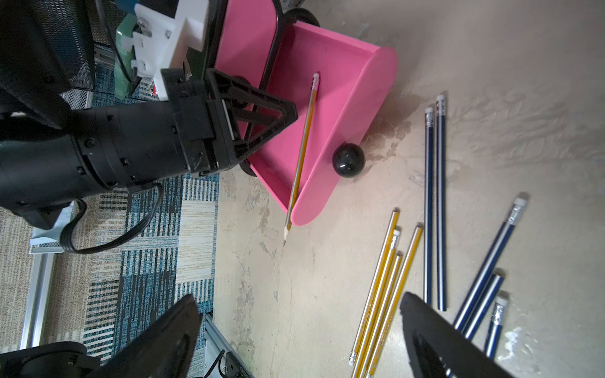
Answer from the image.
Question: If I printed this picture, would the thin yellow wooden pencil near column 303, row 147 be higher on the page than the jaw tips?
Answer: yes

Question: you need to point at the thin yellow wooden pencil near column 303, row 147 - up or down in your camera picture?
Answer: up

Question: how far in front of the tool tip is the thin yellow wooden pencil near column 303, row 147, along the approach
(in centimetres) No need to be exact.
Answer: ~18 centimetres

